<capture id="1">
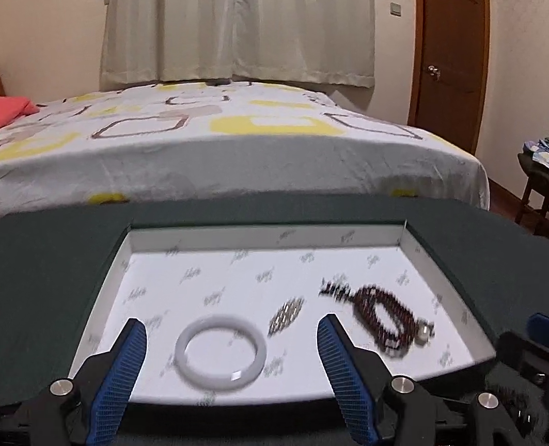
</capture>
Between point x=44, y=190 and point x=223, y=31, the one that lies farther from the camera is point x=223, y=31.
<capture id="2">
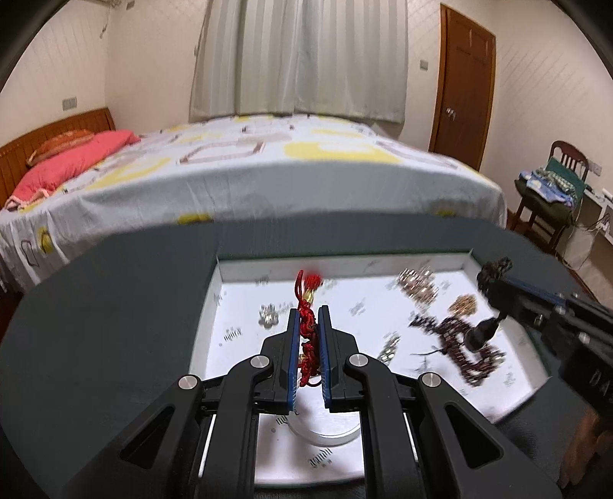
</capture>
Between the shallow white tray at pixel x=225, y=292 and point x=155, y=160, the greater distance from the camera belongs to point x=155, y=160.
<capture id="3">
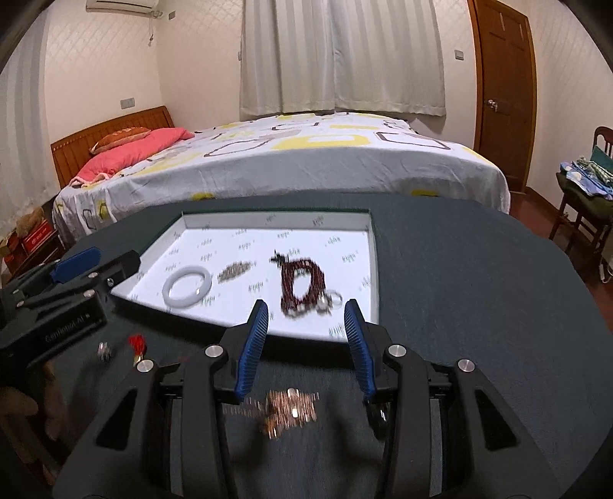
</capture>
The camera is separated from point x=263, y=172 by 55.1 centimeters.
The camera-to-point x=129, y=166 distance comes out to 97.2 centimeters.
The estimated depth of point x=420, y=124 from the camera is 157.0 centimeters.
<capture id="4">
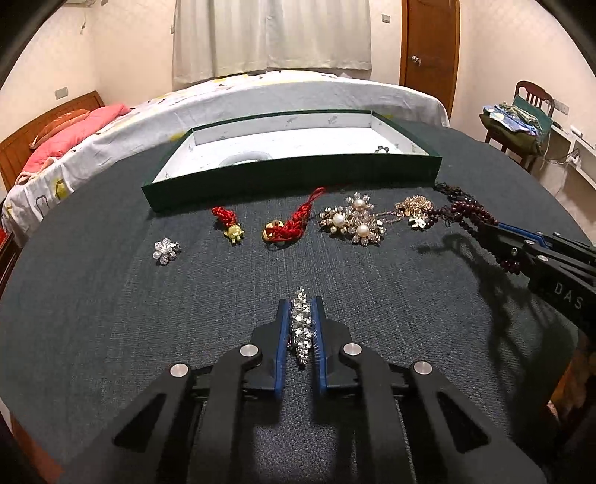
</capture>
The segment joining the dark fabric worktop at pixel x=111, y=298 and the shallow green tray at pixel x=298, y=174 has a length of 20.0 centimeters.
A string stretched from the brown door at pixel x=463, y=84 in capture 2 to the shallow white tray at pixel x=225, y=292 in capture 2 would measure 250.8 centimeters.
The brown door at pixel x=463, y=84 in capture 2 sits 137.5 centimeters from the camera.
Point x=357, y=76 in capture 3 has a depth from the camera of 139.7 centimeters.
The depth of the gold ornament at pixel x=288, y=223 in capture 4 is 17.0 centimeters.
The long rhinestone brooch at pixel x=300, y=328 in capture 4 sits 11.3 centimeters from the camera.
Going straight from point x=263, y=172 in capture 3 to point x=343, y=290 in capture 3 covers 40.8 centimeters.
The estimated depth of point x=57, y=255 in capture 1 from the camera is 32.8 centimeters.
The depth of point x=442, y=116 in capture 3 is 149.0 centimeters.
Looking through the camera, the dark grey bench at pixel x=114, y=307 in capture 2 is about 21.5 centimeters away.
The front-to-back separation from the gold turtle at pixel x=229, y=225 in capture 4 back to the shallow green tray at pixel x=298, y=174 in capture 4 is 2.8 centimeters.
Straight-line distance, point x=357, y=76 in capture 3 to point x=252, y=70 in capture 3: 82.6 centimeters.
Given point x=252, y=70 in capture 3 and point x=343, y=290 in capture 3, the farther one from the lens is point x=252, y=70 in capture 3.
